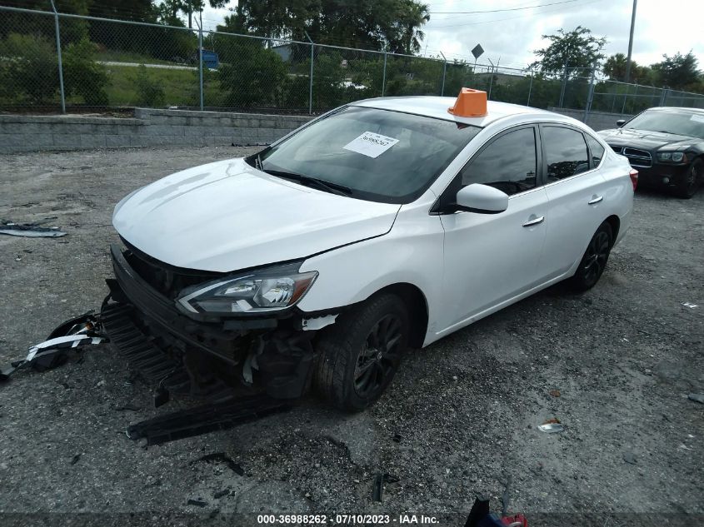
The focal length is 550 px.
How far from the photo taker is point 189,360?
275 centimetres

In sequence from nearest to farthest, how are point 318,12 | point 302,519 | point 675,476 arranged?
point 302,519, point 675,476, point 318,12

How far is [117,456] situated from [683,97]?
104 ft

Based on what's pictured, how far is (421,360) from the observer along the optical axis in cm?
390

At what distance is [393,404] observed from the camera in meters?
3.34

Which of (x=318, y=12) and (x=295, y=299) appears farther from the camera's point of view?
(x=318, y=12)

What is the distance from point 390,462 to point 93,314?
2.39 meters

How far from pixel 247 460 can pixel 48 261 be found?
3.35 metres

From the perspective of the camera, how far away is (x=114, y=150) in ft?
35.6

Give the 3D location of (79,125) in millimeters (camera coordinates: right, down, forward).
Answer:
(-5146, -2612, 10383)

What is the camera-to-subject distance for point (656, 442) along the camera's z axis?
323 centimetres

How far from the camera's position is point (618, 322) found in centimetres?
486

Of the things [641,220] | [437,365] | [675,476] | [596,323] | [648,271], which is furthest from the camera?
[641,220]

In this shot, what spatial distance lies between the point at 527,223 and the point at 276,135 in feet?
33.7

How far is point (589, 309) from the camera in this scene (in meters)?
5.09

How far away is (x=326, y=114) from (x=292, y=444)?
2.84 metres

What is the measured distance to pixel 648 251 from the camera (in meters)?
7.14

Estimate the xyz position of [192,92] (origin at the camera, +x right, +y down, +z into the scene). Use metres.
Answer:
(-3.57, -3.81, 12.27)

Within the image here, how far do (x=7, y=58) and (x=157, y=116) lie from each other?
2.71 m

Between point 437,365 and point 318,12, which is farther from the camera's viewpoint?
point 318,12

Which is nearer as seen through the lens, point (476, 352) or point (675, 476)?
point (675, 476)

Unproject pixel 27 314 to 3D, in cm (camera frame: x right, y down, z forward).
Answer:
(-237, 37, 402)

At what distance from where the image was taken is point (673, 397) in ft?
12.3
